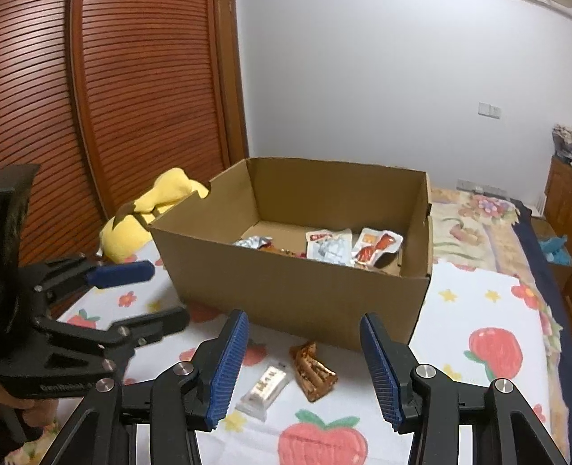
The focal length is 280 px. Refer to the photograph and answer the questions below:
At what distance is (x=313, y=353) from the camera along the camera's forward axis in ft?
0.802

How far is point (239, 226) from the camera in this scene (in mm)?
462

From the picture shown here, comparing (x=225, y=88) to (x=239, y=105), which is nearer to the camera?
(x=225, y=88)

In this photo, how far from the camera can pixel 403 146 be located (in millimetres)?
1737

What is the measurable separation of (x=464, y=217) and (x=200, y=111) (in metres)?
1.204

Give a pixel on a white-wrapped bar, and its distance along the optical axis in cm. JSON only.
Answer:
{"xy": [266, 385], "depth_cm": 22.2}

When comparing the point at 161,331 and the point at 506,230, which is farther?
the point at 506,230

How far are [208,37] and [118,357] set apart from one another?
4.245ft

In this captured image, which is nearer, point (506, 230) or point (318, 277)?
point (318, 277)

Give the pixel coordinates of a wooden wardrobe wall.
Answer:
[65,105]

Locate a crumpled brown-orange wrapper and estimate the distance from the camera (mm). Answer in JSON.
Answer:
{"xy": [313, 368], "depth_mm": 231}

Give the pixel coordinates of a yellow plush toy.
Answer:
(150, 217)

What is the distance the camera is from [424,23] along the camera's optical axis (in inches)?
47.81

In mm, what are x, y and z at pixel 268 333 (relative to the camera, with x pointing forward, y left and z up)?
(288, 21, -110)

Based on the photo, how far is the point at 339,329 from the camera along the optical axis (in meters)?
0.245

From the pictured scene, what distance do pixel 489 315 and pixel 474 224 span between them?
0.838 metres

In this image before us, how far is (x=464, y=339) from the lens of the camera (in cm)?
24.0

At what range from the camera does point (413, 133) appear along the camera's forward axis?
65.34 inches

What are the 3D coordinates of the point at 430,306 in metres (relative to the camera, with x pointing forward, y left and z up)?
(0.289, -0.171, -0.087)

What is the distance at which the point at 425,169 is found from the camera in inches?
68.76

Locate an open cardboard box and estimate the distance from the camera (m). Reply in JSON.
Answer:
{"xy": [298, 294], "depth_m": 0.241}

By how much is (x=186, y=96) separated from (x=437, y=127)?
1534mm
